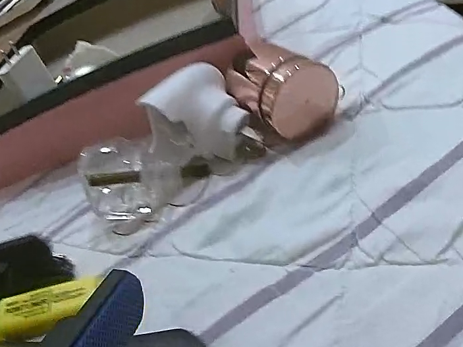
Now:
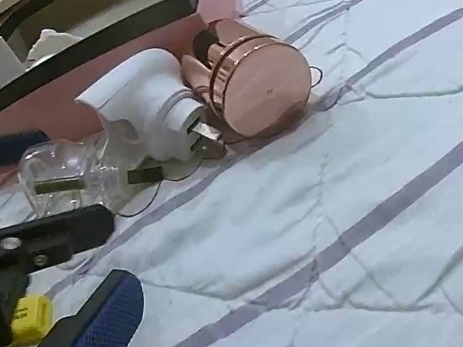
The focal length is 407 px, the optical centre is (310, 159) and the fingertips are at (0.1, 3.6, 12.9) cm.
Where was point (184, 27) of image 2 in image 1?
[227, 46]
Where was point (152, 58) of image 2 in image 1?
[203, 71]
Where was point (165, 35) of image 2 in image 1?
[210, 52]
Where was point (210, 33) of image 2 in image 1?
[250, 52]
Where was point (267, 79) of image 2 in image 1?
[305, 92]
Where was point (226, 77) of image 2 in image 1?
[273, 89]
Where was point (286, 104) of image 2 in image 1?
[317, 113]
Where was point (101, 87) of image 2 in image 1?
[158, 94]
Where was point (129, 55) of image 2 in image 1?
[178, 68]
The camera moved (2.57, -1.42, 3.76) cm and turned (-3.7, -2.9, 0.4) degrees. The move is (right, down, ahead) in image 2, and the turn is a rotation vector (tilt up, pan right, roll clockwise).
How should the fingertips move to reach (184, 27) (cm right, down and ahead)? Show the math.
In image 1: (227, 46)
Lens distortion: too large to triangulate
Depth ≈ 18.9 cm
Right of the camera ≈ -6.3 cm
Down from the camera ≈ -6.6 cm
Offset = (right, down, depth) - fingertips = (-6.3, -6.6, 18.9) - (0.1, 3.6, 12.9) = (-6.4, -10.2, 6.0) cm
Between the fingers? no
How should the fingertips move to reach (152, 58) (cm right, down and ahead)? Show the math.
In image 1: (203, 71)
Lens distortion: too large to triangulate
Depth ≈ 17.7 cm
Right of the camera ≈ -7.4 cm
Down from the camera ≈ -4.7 cm
Offset = (right, down, depth) - fingertips = (-7.4, -4.7, 17.7) - (0.1, 3.6, 12.9) = (-7.5, -8.3, 4.8) cm
Between the fingers? no
